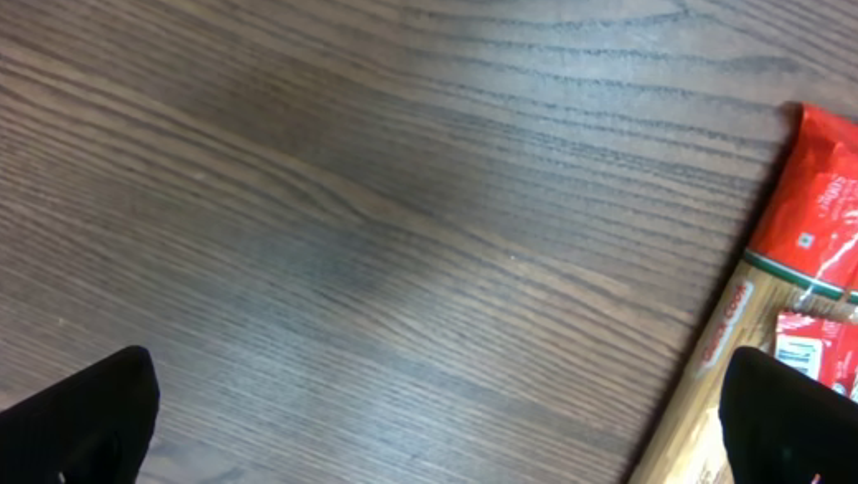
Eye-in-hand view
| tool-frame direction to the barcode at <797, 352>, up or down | down |
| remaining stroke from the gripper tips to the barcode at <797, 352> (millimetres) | 93 |
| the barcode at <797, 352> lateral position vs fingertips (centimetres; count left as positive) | -14.9 |
